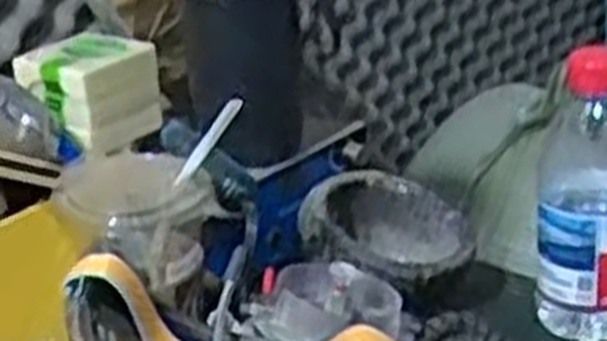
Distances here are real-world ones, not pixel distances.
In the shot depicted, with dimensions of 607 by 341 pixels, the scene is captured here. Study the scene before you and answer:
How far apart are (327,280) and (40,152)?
203mm

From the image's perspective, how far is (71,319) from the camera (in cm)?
65.6

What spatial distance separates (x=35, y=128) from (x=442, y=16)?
684 millimetres

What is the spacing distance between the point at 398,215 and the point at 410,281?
0.083 m

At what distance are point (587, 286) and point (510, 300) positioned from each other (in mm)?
101

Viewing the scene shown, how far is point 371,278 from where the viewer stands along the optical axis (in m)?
0.738

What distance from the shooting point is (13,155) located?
74.2 centimetres

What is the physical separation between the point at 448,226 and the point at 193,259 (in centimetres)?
19.7

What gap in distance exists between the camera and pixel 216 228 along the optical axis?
788 mm

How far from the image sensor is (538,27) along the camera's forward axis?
4.807ft

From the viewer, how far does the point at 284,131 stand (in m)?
0.854

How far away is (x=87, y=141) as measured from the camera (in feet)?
2.642

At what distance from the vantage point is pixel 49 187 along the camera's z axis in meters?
0.713

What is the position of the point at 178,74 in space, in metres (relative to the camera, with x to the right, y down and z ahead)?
(-0.092, -0.070, 0.876)

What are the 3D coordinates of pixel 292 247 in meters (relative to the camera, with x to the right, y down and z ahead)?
(-0.008, 0.055, 0.850)

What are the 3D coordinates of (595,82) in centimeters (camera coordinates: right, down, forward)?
(16.7, -5.0, 70.6)

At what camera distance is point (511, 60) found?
140.2cm
